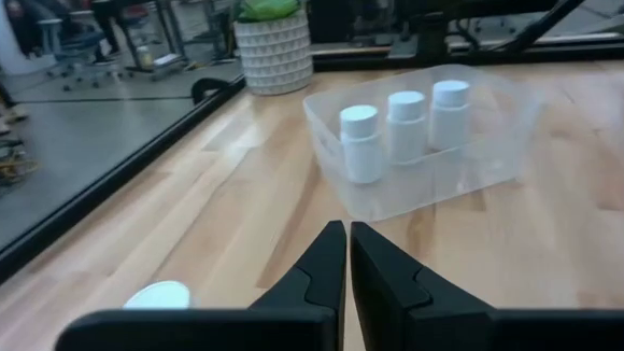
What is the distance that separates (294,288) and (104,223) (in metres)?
0.370

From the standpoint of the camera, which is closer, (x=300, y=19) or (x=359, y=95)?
(x=359, y=95)

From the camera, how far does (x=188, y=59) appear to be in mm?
3785

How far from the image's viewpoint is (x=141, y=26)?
3603 millimetres

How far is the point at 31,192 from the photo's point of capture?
187.1 cm

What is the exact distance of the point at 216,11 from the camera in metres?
3.711

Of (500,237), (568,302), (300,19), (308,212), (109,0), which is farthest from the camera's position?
(109,0)

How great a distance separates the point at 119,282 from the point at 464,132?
370mm

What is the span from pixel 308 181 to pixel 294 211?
1.92 inches

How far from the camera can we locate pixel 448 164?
29.8cm

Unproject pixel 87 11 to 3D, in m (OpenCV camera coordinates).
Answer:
(-2.148, -1.571, 3.330)

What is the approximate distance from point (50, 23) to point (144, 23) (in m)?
0.824

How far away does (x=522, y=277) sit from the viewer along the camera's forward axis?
0.241m

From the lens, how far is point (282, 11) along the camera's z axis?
2.002 feet

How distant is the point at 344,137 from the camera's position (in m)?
0.312

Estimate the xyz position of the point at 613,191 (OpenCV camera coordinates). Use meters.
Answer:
(0.259, 0.013, 0.292)

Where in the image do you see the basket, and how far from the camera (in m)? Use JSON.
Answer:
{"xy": [420, 140], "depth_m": 0.356}

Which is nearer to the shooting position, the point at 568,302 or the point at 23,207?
the point at 568,302
